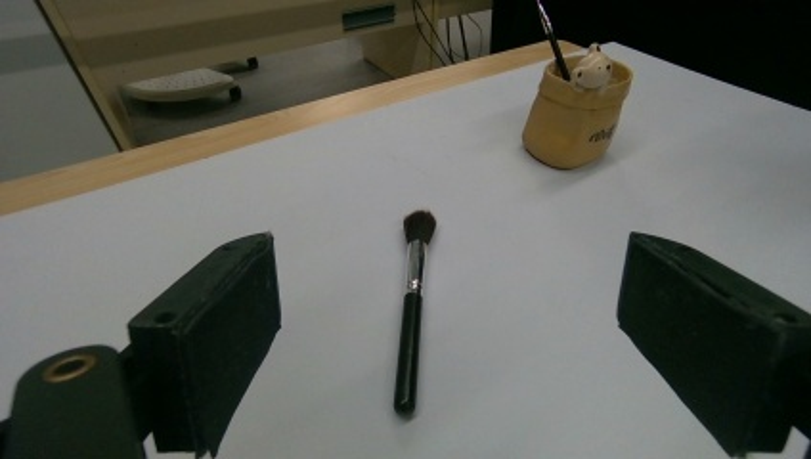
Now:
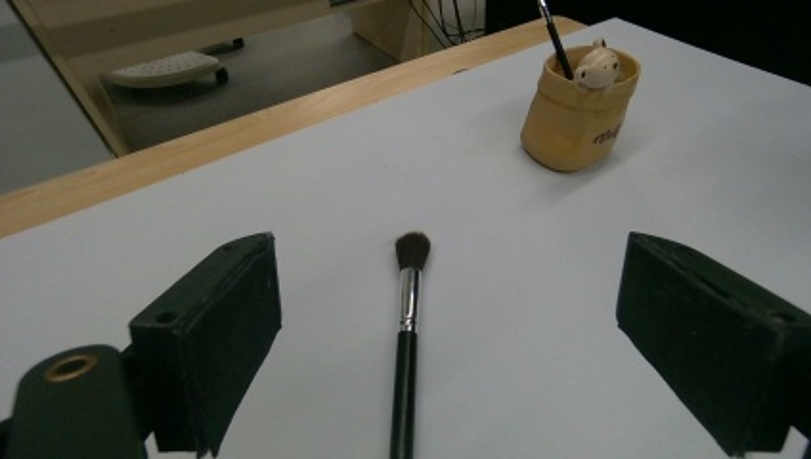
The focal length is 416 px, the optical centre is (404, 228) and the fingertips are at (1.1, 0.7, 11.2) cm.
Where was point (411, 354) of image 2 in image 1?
[416, 315]
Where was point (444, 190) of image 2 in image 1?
[450, 180]
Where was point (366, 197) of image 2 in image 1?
[376, 183]
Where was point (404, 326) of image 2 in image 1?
[410, 289]
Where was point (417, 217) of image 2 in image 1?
[424, 201]
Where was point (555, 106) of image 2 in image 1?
[554, 105]
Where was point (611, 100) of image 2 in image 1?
[605, 100]
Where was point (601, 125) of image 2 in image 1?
[596, 124]
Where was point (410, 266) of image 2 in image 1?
[417, 239]
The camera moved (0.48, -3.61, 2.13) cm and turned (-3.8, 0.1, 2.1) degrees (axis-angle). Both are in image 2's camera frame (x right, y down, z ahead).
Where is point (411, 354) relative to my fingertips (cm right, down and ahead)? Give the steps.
In image 1: (416, 315)
Lens distortion: small
Without the rotation = (416, 315) rotated by (3.8, -0.1, -2.1) degrees = (418, 286)
Shift in y = 286 - 354 = -68 px
Pixels from centre = 286 - 228 = 58 px
Depth = (focal length * move down - pixels from centre * move ahead) / shift = (416 * (-3.61) - 58 * 2.13) / (-68) = (-1501.76 - 123.54) / (-68) = -1625.3 / (-68) = 23.9 cm
Right of the camera = (x - centre x) * depth / focal length = (411 - 404) * 23.9 / 416 = 0.4 cm
Down from the camera = (y - centre y) * depth / focal length = (354 - 228) * 23.9 / 416 = 7.2 cm
Offset = (right, down, depth) - fingertips = (0.4, 7.2, 23.9) - (1.1, 0.7, 11.2) = (-0.7, 6.5, 12.7) cm
Would closing now pinch that exact spot? no
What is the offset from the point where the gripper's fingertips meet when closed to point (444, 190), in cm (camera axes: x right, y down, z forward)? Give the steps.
In image 1: (450, 180)
Lens distortion: small
Without the rotation = (450, 180) rotated by (3.8, -0.1, -2.1) degrees = (447, 150)
Shift in y = 150 - 190 = -40 px
Pixels from centre = 150 - 228 = -78 px
Depth = (focal length * move down - pixels from centre * move ahead) / shift = (416 * (-3.61) - (-78) * 2.13) / (-40) = (-1501.76 - (-166.14)) / (-40) = -1335.62 / (-40) = 33.4 cm
Right of the camera = (x - centre x) * depth / focal length = (444 - 404) * 33.4 / 416 = 3.2 cm
Down from the camera = (y - centre y) * depth / focal length = (190 - 228) * 33.4 / 416 = -3.1 cm
Offset = (right, down, depth) - fingertips = (3.2, -3.1, 33.4) - (1.1, 0.7, 11.2) = (2.1, -3.8, 22.2) cm
Would closing now pinch that exact spot? no
